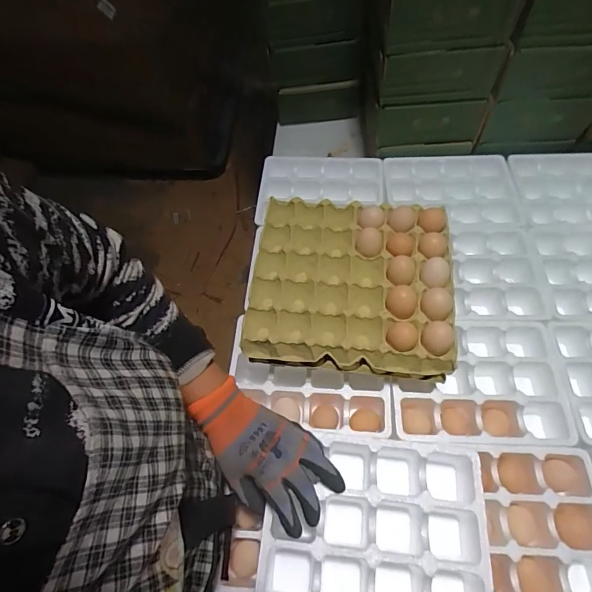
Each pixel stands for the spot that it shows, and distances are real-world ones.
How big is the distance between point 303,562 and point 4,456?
395mm

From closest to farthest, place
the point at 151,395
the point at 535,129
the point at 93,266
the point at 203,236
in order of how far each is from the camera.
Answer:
the point at 151,395
the point at 93,266
the point at 535,129
the point at 203,236

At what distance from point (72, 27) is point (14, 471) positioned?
1.61 m

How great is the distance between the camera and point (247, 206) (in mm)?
1815

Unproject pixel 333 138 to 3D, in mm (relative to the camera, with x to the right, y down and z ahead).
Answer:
(92, -383, 971)

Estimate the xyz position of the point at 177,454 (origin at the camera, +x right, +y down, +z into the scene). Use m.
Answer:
(-0.089, 0.119, 0.301)

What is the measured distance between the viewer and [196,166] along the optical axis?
1.78 meters

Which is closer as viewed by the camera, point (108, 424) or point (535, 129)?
point (108, 424)

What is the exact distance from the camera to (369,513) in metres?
0.45

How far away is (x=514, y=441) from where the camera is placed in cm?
54.4

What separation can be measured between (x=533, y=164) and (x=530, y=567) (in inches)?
27.04

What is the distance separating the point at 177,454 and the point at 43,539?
10.2cm

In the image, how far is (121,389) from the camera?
0.878 feet

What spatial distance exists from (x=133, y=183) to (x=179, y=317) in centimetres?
163.3

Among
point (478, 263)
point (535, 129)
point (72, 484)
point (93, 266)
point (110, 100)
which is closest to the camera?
point (72, 484)

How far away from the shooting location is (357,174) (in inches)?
31.76

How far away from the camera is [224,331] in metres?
1.61

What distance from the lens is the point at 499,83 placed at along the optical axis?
708mm

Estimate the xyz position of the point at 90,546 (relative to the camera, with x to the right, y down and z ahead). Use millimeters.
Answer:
(-114, 139, 222)

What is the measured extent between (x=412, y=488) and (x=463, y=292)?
1.094ft

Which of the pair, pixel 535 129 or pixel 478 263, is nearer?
pixel 478 263

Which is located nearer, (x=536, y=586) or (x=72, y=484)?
(x=72, y=484)

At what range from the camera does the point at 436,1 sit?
1.948 ft
